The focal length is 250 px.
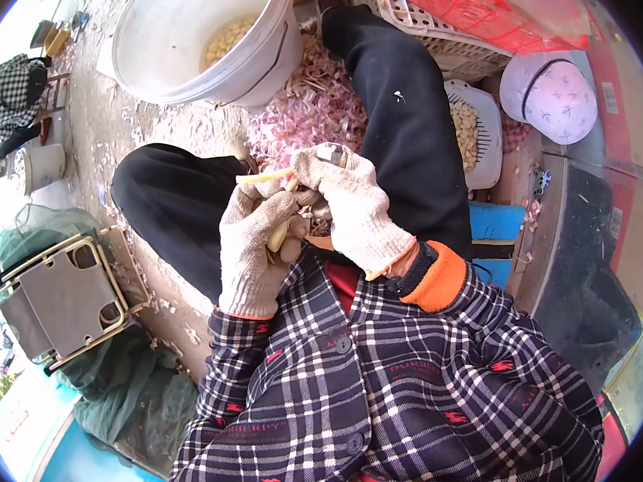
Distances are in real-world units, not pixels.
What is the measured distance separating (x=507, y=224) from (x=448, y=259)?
380 mm

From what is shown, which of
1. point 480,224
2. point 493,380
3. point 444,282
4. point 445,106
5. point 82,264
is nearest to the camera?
point 493,380

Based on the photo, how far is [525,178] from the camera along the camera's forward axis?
483mm

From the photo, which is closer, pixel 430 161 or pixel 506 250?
pixel 430 161

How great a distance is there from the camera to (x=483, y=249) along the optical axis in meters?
0.480

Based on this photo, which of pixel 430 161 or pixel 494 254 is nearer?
pixel 430 161

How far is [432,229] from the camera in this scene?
0.937 ft

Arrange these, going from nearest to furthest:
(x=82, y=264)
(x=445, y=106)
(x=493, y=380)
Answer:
1. (x=493, y=380)
2. (x=445, y=106)
3. (x=82, y=264)

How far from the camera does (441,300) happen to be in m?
0.214

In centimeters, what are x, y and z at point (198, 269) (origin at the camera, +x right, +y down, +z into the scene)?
(-16.2, 3.7, 29.6)

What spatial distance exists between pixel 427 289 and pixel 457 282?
0.106 feet

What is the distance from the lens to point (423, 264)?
0.216 meters

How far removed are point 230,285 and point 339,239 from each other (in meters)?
0.113

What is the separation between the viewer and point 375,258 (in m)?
0.220

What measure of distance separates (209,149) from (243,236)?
567 mm

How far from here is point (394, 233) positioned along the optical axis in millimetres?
213

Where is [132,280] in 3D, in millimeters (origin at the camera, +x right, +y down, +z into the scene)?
(-1042, 215, 1068)

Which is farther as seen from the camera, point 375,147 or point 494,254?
point 494,254

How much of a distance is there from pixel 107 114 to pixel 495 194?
4.957ft

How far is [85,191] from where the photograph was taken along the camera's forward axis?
943 millimetres

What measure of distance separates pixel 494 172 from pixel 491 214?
0.604 ft

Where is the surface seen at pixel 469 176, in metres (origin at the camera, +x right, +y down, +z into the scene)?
(0.421, -0.182, 0.596)

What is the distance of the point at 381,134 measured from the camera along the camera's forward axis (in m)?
0.279
